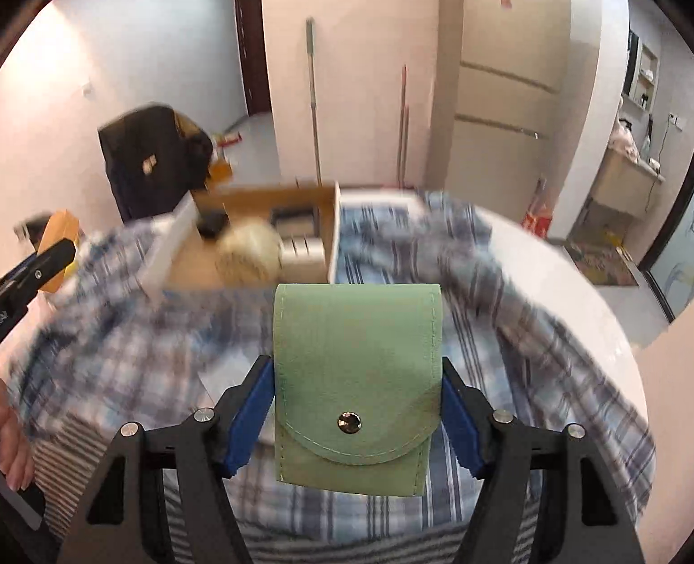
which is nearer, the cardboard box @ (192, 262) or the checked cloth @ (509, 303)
checked cloth
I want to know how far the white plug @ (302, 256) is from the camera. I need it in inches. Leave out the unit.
10.8
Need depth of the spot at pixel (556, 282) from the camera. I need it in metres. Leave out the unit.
0.311
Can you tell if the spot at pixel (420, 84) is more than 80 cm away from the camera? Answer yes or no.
Yes.
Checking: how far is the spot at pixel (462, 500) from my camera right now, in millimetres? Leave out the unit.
155
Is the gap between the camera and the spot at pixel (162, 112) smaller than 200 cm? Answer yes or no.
Yes.
